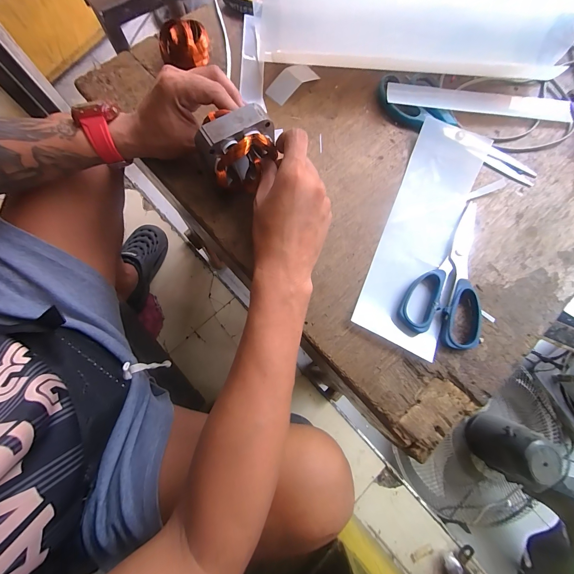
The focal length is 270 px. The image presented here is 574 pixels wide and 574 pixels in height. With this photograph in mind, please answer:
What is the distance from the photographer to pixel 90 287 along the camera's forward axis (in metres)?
0.414

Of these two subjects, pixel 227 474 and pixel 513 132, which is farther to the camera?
pixel 513 132

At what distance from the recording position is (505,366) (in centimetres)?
28.7

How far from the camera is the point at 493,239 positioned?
324mm

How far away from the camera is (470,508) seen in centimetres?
82.4

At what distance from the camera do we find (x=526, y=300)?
306 millimetres

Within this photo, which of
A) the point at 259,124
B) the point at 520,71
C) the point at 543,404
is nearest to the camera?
the point at 259,124

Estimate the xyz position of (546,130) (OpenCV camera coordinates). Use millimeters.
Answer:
(353, -213, 365)

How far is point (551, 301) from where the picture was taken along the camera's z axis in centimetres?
30.6

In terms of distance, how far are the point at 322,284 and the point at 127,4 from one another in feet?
3.246

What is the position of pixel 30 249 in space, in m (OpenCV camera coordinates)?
(-0.337, -0.049, 0.351)

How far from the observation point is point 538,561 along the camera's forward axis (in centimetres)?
72.5

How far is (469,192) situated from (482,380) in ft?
0.736

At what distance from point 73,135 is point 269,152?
21.4 centimetres

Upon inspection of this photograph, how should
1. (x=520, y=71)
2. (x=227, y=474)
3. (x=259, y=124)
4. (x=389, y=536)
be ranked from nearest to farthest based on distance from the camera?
1. (x=227, y=474)
2. (x=259, y=124)
3. (x=520, y=71)
4. (x=389, y=536)

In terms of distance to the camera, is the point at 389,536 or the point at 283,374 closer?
the point at 283,374

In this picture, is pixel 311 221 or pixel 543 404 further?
pixel 543 404

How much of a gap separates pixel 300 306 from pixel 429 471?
785 millimetres

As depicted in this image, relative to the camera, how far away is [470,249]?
320 millimetres

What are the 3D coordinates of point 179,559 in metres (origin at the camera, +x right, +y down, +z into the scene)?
(-0.074, 0.188, 0.185)

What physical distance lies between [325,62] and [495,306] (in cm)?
38.3

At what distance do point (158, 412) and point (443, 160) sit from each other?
1.673 feet

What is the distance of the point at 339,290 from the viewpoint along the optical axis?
11.87 inches
